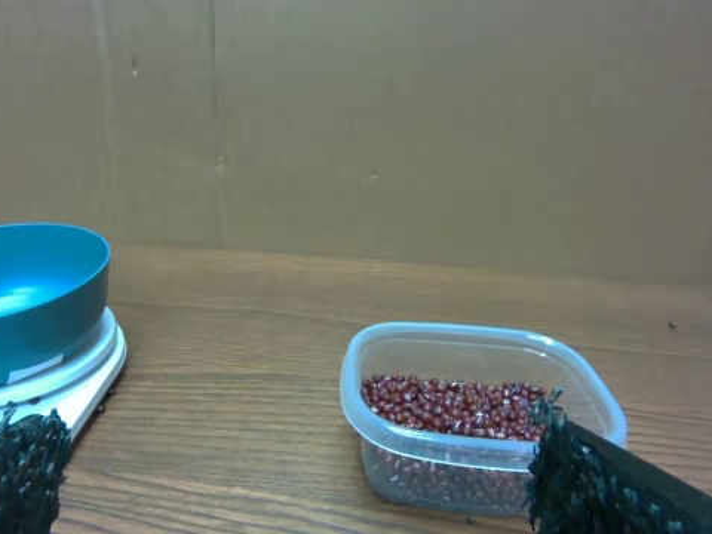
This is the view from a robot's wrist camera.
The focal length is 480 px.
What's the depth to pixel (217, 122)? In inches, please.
22.3 in.
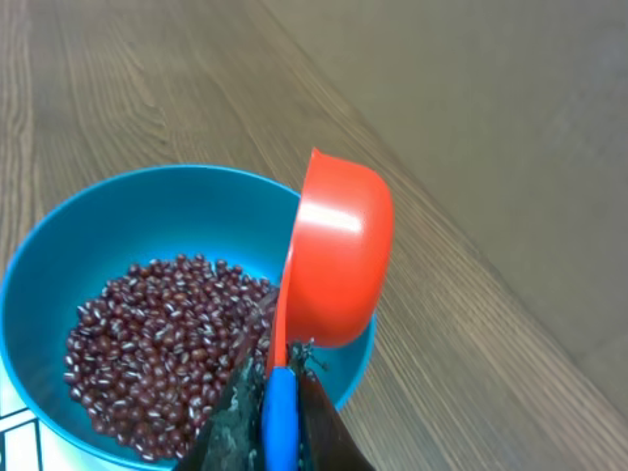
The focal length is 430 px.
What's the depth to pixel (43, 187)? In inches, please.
13.6 in.
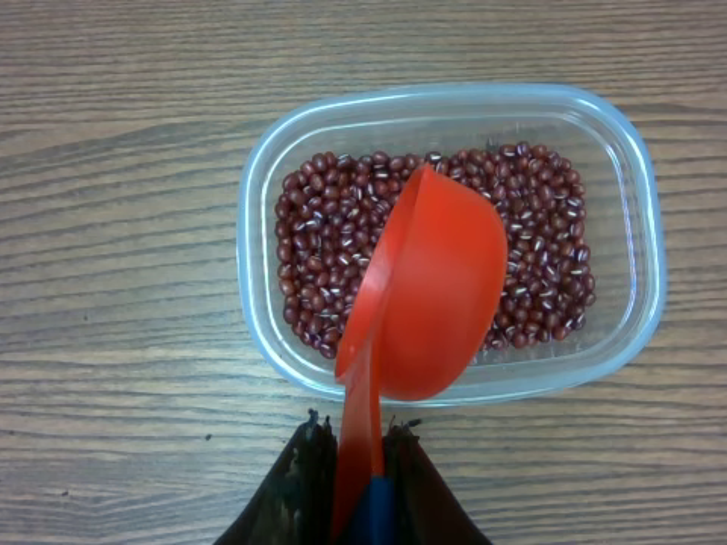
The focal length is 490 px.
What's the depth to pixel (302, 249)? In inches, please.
8.2 in.
